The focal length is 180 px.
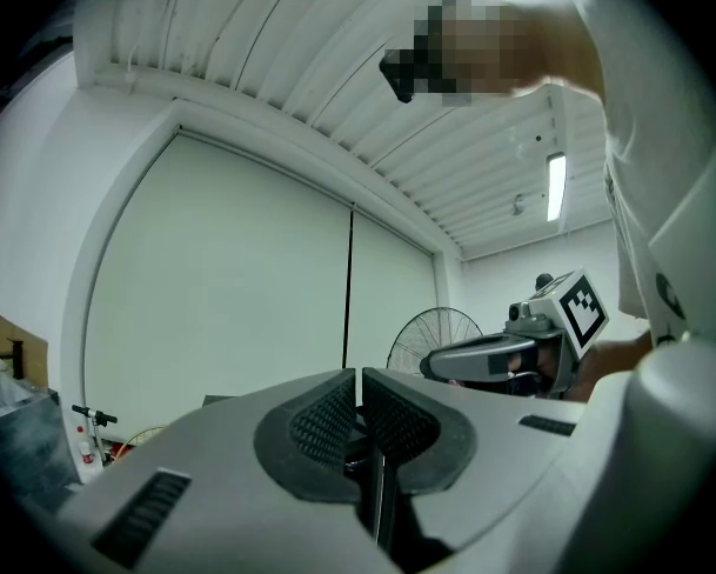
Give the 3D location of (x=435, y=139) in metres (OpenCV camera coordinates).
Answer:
(0.686, -1.308, 1.225)

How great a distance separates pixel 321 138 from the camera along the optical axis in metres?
1.220

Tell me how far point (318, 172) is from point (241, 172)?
60.6cm

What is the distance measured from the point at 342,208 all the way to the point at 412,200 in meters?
0.959

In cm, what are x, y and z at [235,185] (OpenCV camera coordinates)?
(-84.4, -70.2, 98.3)

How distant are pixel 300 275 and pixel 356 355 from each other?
0.796m

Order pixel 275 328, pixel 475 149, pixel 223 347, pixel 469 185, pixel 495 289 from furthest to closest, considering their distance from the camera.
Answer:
pixel 495 289, pixel 469 185, pixel 475 149, pixel 275 328, pixel 223 347

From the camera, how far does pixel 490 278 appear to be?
8.952 ft

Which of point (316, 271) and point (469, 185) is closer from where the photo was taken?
point (316, 271)

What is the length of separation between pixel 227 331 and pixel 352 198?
1518 mm

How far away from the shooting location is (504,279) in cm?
255.8

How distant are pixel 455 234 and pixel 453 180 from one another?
46.17 inches

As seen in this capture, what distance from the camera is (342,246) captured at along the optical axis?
5.042 ft

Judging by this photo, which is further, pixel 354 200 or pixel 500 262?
pixel 500 262

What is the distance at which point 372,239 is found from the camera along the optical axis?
179.8 centimetres

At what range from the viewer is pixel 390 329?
1.753 meters

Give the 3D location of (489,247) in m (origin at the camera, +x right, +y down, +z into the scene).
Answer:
(2.354, -0.704, 2.711)

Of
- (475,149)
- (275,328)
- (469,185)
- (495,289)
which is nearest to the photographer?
(275,328)

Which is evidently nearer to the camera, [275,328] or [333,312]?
[275,328]

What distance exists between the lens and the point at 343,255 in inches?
59.95

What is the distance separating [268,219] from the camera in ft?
3.681

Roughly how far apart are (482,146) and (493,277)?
2260 millimetres

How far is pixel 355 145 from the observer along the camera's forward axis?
4.417ft
